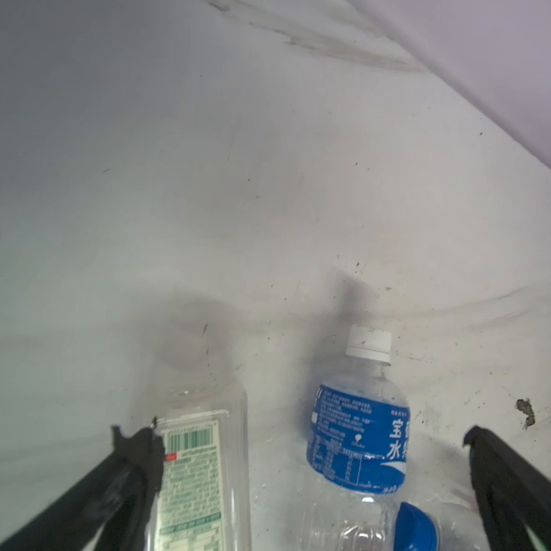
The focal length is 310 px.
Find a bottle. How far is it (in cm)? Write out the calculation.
Position in the image: (357, 444)
Endpoints: (309, 436), (407, 447)
Span in the image = sqrt((407 - 309)^2 + (447 - 436)^2) = 99 px
True span: about 6.0 cm
Distance from the camera = focal length * true span / span in the image = 310 * 6.0 / 99 = 18.8 cm
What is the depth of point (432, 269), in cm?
29.0
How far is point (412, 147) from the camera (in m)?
0.300
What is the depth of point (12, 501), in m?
0.163
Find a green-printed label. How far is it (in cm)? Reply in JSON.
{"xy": [189, 500], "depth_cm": 14.4}
